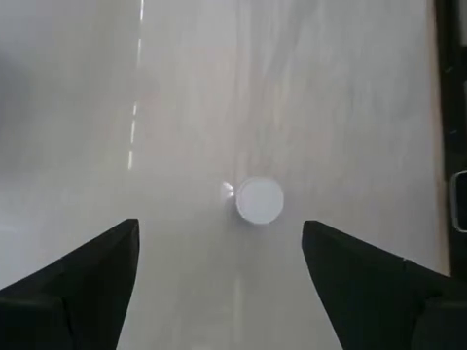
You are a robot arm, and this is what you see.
### In this image, how far are the gripper's fingertips from the white-capped bottle at (259, 200)? Tell me briefly.
Approximately 8.6 centimetres.

